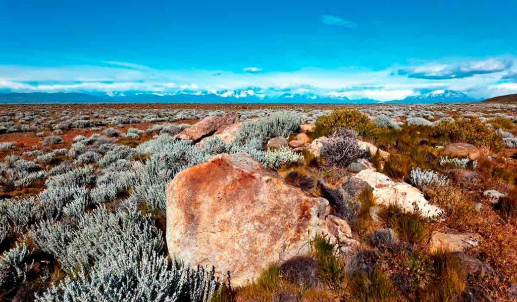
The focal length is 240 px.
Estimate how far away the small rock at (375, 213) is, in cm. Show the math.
Edges: (375, 205), (374, 222)
True size: about 28.3 cm
Size in the image = sqrt((375 - 374)^2 + (222 - 205)^2) = 17 px
Depth = focal length * true size / size in the image = 240 * 28.3 / 17 = 399.5 cm
